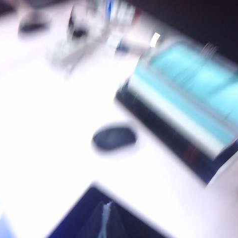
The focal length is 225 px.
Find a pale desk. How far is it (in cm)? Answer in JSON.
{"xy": [30, 124], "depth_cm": 53.1}
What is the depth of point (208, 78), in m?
0.476
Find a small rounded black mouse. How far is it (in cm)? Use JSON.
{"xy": [115, 138], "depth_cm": 47.1}
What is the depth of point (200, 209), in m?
0.412
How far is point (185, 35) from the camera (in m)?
0.426
